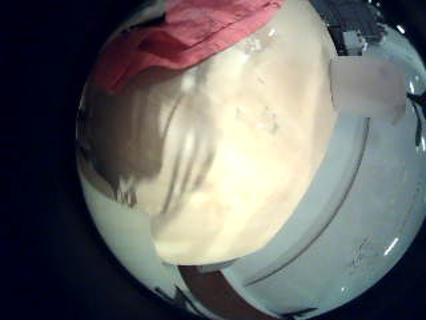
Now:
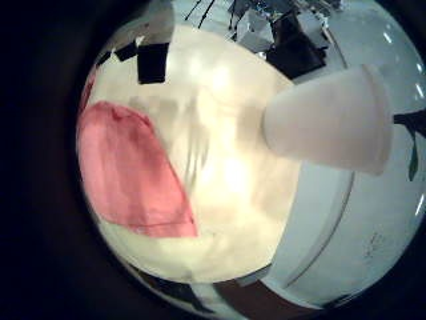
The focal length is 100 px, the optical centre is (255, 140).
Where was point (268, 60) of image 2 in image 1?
hidden
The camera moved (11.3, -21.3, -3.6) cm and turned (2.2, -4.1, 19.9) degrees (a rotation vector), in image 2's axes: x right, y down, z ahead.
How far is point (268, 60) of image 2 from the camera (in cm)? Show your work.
Match in image 1: hidden, so can't triangulate
Depth ~ 86.0 cm
